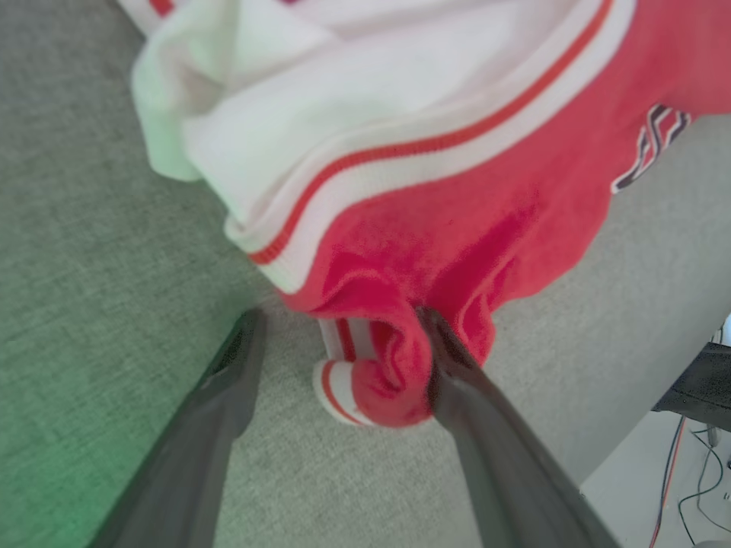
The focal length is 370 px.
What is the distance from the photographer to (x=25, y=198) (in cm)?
7.9

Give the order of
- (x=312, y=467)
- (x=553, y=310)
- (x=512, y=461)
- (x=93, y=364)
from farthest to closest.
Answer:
(x=553, y=310), (x=312, y=467), (x=93, y=364), (x=512, y=461)

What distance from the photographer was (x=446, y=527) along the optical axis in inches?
6.61

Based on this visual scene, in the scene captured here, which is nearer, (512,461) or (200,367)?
(512,461)

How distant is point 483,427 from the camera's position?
7.1 centimetres

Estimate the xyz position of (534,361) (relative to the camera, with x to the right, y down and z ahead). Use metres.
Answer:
(0.076, 0.040, 0.176)

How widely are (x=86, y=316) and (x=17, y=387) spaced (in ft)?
0.074

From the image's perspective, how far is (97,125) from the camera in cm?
8.3

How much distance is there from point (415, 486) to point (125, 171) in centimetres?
15.0

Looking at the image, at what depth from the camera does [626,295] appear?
0.690ft

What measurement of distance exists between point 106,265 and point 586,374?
220mm

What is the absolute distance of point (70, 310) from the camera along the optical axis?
8.5 cm

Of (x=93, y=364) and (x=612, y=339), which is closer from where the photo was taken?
(x=93, y=364)

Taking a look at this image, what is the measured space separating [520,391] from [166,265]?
0.156 metres

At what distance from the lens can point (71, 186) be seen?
0.270ft

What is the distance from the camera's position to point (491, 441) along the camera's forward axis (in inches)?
2.70

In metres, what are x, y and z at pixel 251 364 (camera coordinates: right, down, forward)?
(-0.026, 0.020, 0.084)

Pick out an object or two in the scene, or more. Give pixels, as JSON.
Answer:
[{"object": "garment", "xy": [466, 221]}]
